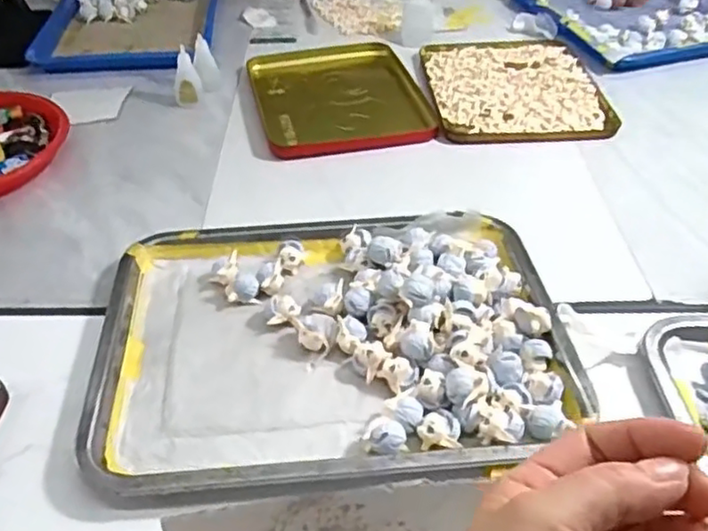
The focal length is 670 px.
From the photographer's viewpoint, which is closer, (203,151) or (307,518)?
(307,518)

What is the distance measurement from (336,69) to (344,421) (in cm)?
60.2

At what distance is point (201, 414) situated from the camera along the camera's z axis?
45.9cm

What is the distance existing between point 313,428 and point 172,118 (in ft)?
1.701

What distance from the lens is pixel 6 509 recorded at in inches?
16.32

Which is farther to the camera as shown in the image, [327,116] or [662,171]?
[327,116]

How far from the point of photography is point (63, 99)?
2.830 feet

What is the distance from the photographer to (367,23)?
105.8 cm

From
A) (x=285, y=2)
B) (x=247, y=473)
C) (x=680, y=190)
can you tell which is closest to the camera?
(x=247, y=473)

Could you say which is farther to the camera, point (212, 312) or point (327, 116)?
point (327, 116)

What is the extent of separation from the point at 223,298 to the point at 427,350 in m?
0.183

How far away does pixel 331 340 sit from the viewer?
0.507m

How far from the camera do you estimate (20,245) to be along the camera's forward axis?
2.102 feet

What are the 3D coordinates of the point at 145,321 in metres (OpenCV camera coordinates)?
(-0.170, 0.045, 0.538)

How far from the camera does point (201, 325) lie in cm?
53.6

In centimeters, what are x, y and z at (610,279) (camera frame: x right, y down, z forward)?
(22.6, 1.2, 60.0)

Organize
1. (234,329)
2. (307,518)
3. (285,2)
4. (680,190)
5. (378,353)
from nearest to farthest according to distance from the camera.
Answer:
(307,518)
(378,353)
(234,329)
(680,190)
(285,2)

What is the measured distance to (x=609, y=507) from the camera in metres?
0.212

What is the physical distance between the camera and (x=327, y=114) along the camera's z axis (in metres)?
0.842

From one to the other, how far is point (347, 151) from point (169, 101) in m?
0.278

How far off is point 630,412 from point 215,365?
12.08 inches

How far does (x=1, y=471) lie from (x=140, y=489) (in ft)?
0.351

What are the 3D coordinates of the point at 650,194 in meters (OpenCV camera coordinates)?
(0.298, -0.071, 0.688)
